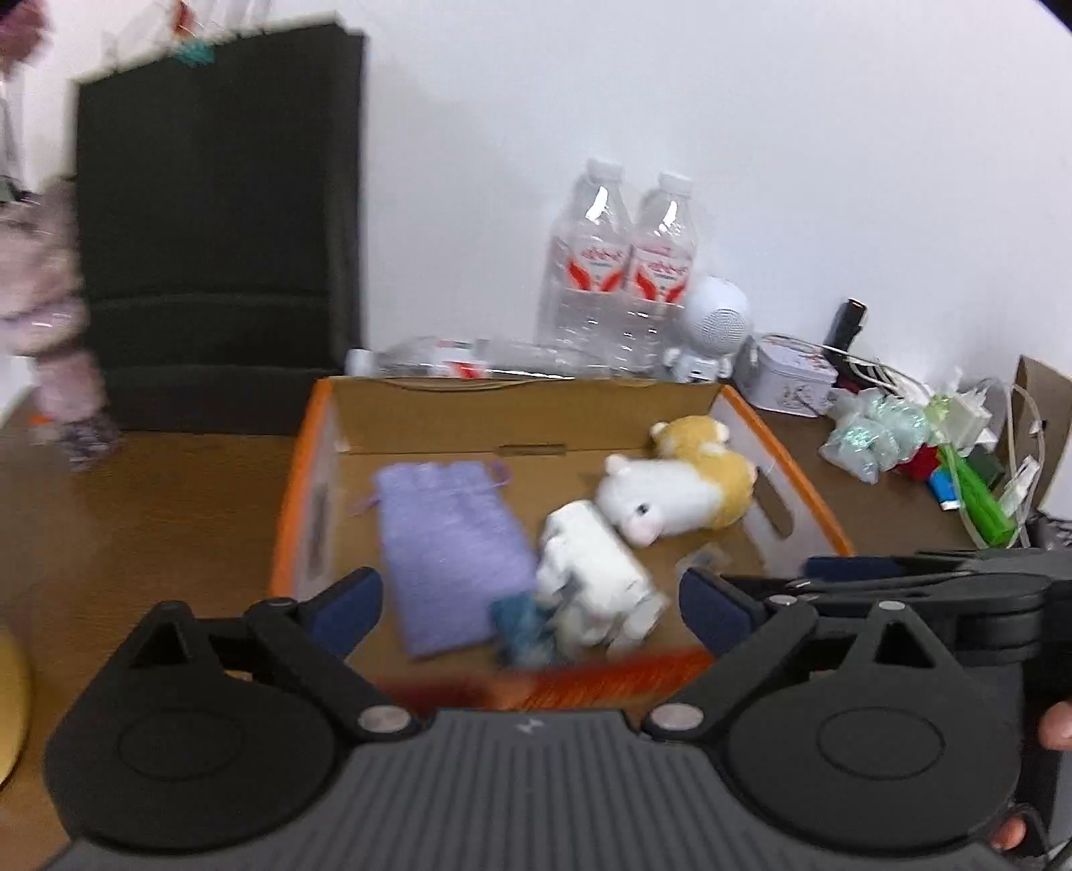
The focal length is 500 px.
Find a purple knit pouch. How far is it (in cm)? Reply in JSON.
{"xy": [455, 549], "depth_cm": 31.3}
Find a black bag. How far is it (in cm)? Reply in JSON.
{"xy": [218, 189], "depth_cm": 26.6}
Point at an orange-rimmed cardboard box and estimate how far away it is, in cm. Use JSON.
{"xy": [553, 433], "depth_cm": 40.5}
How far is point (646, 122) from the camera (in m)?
0.385
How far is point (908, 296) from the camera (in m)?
0.537
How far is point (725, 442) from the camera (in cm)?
40.1
